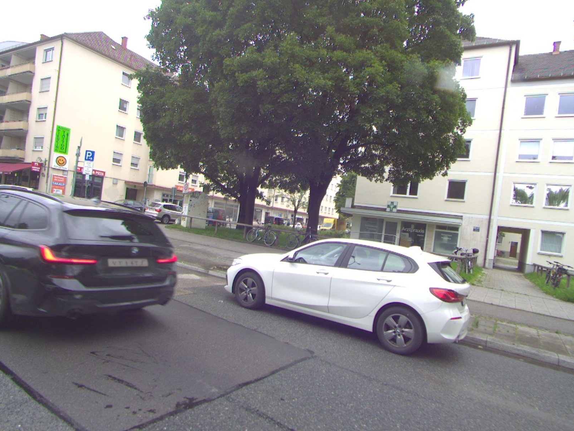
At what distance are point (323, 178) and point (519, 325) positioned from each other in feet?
38.1

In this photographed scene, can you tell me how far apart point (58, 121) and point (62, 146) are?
2124mm

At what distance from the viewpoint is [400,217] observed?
2702 centimetres

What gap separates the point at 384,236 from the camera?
2832 centimetres

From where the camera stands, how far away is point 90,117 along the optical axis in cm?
3587

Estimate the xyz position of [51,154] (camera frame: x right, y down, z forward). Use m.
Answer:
(-21.56, -5.29, 33.33)

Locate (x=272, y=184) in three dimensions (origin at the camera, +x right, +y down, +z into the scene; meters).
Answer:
(-1.20, -2.63, 30.98)

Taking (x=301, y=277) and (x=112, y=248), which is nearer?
(x=112, y=248)

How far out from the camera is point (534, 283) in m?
16.4

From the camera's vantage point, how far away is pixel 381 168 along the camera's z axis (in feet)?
67.8

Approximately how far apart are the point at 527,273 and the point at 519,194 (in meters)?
5.21

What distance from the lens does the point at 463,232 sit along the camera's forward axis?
25.3 m

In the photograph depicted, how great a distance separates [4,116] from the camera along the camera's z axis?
38248mm

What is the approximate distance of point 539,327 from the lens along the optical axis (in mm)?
6994

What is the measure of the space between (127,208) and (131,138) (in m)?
11.7

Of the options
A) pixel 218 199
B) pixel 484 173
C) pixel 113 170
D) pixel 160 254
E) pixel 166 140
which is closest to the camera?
pixel 160 254

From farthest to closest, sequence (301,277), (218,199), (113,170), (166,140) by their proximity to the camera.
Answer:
1. (218,199)
2. (113,170)
3. (166,140)
4. (301,277)

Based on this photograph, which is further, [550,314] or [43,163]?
[43,163]

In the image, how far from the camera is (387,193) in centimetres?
2848

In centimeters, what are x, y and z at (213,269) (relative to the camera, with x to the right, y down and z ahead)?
(-193, 139, 941)

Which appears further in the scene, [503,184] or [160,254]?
[503,184]

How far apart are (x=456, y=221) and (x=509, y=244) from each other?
1795 inches

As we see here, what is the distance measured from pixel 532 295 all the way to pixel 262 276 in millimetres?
9342
